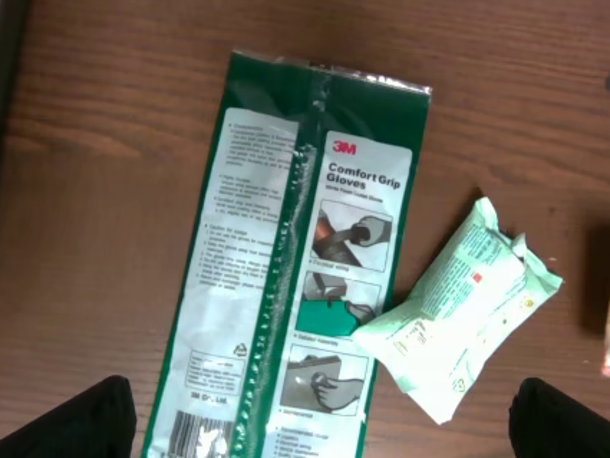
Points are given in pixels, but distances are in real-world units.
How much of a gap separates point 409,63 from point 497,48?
0.067 meters

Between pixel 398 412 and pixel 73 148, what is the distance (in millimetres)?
272

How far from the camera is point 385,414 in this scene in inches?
11.87

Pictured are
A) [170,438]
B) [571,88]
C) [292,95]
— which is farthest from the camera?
[571,88]

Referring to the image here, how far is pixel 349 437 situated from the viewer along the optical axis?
0.286 meters

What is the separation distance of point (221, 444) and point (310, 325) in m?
0.089

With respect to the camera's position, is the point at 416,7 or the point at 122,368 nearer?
the point at 122,368

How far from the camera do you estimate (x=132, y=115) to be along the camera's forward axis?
31.0cm

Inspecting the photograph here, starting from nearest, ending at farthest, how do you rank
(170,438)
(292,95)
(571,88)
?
(170,438) < (292,95) < (571,88)

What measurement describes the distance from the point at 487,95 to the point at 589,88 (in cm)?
7.9

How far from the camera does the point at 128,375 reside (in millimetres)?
293

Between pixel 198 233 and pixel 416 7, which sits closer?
pixel 198 233

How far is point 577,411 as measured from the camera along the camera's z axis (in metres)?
0.073

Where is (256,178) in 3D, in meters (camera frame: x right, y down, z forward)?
(-0.031, -0.032, 0.300)

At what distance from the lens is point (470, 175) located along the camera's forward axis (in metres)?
0.322

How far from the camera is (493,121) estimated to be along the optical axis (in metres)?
0.327

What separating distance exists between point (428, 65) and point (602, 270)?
191mm

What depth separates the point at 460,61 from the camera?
330 millimetres

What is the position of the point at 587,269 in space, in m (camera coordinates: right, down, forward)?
(0.200, 0.028, 0.321)

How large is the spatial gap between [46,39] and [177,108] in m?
0.096

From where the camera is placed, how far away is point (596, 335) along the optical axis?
31.7cm

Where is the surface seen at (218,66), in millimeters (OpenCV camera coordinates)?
(-58, -109, 317)

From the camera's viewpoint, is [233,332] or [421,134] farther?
[421,134]
